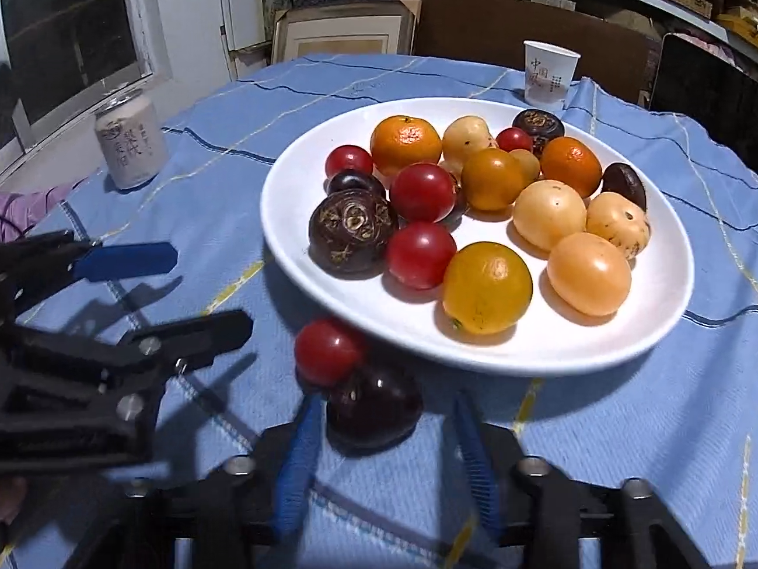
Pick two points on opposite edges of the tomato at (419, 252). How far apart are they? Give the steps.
Physical size ≈ 3.0 cm
Edge pixels: (404, 285), (433, 223)
Size in the image = √((433 - 404)² + (285 - 223)²) = 68 px
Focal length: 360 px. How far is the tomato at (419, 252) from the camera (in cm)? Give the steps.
Depth = focal length × physical size / size in the image = 360 × 3.0 / 68 = 15.9 cm
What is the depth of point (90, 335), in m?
0.163
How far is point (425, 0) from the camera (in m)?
0.952
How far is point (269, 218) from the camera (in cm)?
16.2
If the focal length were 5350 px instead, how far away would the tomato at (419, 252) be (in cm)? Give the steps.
Depth = focal length × physical size / size in the image = 5350 × 3.0 / 68 = 236.0 cm
